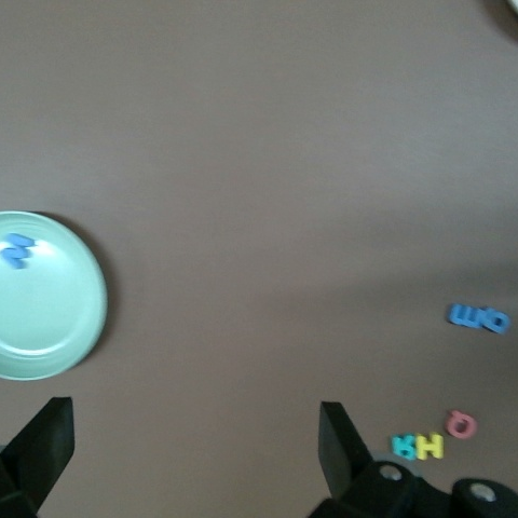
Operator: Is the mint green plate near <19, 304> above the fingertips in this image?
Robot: Yes.
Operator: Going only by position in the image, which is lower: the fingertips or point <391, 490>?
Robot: Point <391, 490>.
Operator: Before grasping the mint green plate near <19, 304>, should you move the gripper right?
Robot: No.
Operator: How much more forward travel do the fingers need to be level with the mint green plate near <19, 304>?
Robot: 0.334m.
